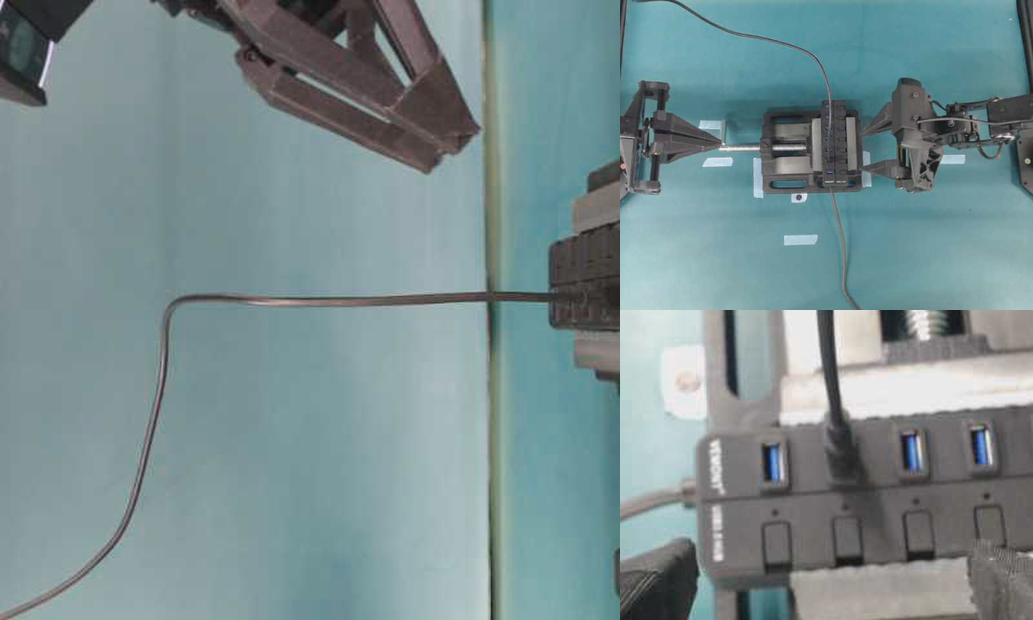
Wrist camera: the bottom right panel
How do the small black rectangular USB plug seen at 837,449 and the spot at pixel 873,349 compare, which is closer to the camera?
The small black rectangular USB plug seen at 837,449 is closest.
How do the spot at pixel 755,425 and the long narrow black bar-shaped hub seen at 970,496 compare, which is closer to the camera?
The long narrow black bar-shaped hub seen at 970,496 is closest.
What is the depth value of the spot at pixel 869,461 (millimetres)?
The camera is 258 millimetres from the spot at pixel 869,461.
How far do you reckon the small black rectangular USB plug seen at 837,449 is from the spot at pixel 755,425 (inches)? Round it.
Best guess: 3 inches.
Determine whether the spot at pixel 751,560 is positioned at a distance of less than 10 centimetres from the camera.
no
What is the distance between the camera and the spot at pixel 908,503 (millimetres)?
Close to 253 millimetres.
